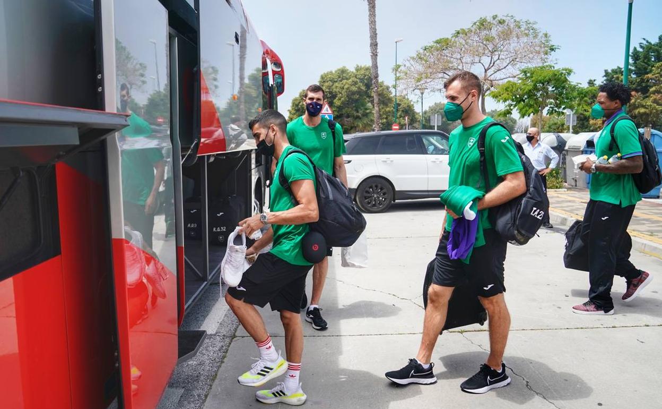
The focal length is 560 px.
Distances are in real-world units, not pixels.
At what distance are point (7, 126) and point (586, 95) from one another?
1796 cm

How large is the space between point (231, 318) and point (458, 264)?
2386 mm

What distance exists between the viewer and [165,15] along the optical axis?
3.00 meters

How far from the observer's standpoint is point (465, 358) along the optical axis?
4.00 m

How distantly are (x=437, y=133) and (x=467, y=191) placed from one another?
889 cm

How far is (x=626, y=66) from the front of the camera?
1365cm

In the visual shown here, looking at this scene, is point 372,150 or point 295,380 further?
point 372,150

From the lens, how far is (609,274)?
4793mm

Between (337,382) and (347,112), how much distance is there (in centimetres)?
5172

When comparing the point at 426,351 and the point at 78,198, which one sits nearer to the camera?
the point at 78,198

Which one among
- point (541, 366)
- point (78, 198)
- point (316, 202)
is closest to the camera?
point (78, 198)

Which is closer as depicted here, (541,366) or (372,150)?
(541,366)

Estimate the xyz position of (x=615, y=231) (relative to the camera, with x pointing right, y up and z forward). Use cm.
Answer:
(243, -23, 476)

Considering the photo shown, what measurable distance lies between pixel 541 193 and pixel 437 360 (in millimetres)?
1490

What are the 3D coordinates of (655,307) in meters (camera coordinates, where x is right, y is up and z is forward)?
(2.97, -0.94, 5.08)

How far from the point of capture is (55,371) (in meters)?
2.02

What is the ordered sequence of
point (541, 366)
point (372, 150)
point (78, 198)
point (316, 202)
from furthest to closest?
point (372, 150), point (541, 366), point (316, 202), point (78, 198)

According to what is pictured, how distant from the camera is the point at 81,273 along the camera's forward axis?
2230mm

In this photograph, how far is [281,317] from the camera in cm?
339

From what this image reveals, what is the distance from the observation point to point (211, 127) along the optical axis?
4465mm

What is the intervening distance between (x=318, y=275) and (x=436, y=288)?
4.91ft

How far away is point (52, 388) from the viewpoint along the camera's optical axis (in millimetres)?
1992

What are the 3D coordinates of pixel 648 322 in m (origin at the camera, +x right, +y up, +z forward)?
(2.68, -1.00, 4.69)
